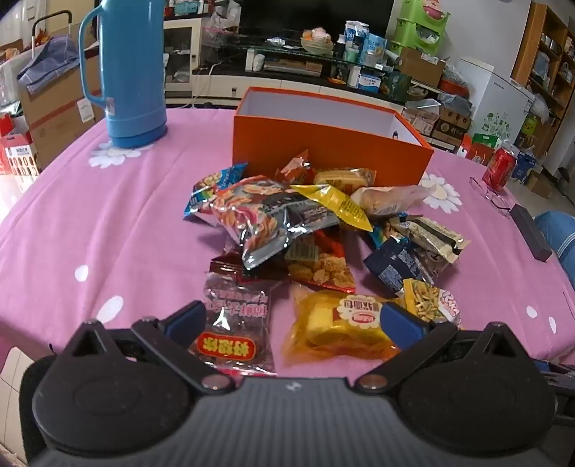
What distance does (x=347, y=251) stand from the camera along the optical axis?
315 millimetres

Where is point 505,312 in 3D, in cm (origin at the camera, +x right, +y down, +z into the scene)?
(29.4, 10.4, 28.1)

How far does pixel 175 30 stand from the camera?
1241mm

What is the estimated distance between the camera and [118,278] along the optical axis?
23.3 cm

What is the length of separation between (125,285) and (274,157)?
246 millimetres

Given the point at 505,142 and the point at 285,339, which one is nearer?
the point at 285,339

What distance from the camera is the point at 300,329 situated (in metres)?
0.215

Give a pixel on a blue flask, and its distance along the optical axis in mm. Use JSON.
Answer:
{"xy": [133, 72], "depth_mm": 334}

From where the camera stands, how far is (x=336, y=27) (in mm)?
1403

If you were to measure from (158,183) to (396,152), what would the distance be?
350mm

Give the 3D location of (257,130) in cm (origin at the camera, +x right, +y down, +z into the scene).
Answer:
(-5.0, -13.8, 32.0)

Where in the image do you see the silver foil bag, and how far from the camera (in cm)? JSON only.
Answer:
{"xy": [266, 230], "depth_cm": 21.1}

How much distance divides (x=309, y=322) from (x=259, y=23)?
199.3 centimetres

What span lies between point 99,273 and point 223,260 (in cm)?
15.0

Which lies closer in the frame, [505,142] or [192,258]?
[192,258]

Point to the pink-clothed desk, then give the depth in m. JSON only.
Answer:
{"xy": [108, 216], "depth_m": 0.291}

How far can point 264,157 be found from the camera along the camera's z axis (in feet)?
1.144

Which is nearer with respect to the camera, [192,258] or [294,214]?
[294,214]

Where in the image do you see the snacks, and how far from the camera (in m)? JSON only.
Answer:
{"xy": [285, 241], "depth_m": 0.220}

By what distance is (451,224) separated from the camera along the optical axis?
401mm

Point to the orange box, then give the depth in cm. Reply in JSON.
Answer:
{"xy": [323, 144], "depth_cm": 33.7}

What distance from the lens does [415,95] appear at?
1.520 m
